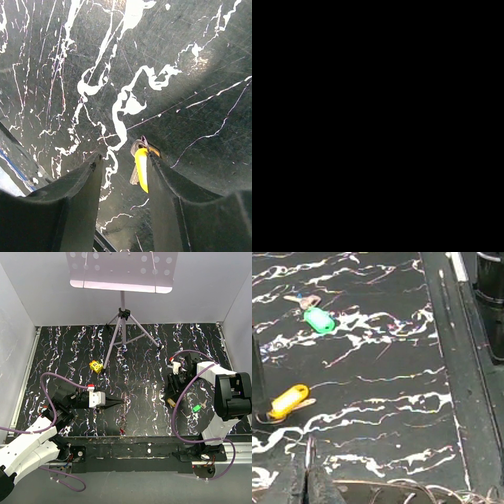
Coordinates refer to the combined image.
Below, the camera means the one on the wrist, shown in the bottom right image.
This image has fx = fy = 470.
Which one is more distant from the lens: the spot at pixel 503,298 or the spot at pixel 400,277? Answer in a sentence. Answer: In this photo, of the spot at pixel 503,298 and the spot at pixel 400,277, the more distant one is the spot at pixel 400,277.
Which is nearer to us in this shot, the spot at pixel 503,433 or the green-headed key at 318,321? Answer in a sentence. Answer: The nearer to the camera, of the spot at pixel 503,433 and the green-headed key at 318,321, is the spot at pixel 503,433.
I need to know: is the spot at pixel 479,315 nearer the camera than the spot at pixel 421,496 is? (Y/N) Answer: N
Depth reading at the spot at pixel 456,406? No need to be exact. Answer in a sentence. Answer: The spot at pixel 456,406 lies at roughly 44 centimetres from the camera.
